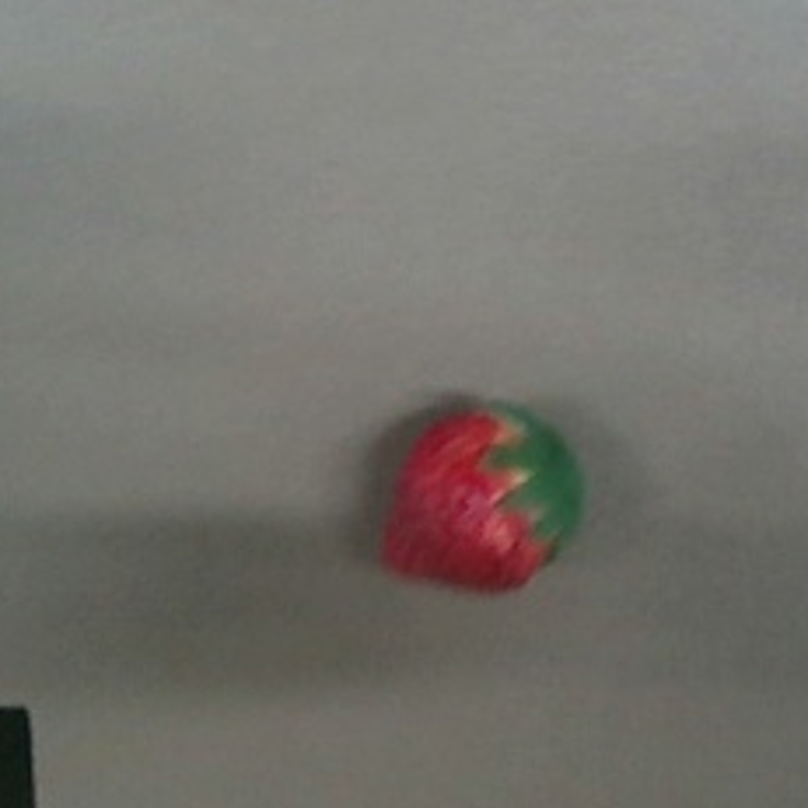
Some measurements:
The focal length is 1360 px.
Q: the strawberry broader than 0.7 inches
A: Yes
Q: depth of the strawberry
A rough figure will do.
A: Somewhere near 9 inches.
